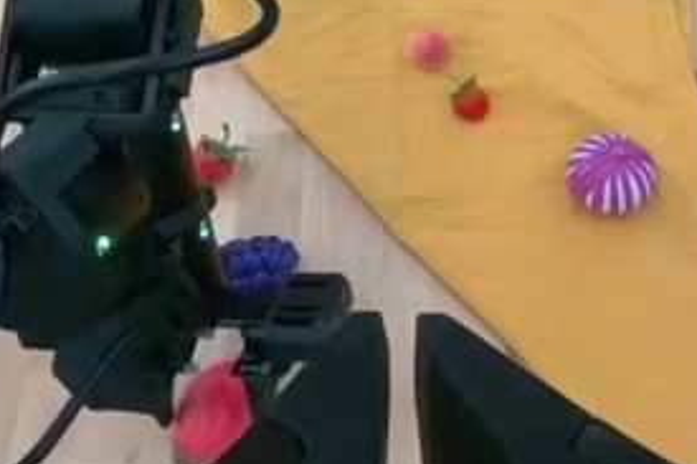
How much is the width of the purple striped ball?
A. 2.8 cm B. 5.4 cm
B
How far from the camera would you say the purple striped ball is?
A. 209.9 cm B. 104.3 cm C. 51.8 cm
C
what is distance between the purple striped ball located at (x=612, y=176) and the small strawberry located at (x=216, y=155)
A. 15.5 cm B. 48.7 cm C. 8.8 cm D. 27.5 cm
D
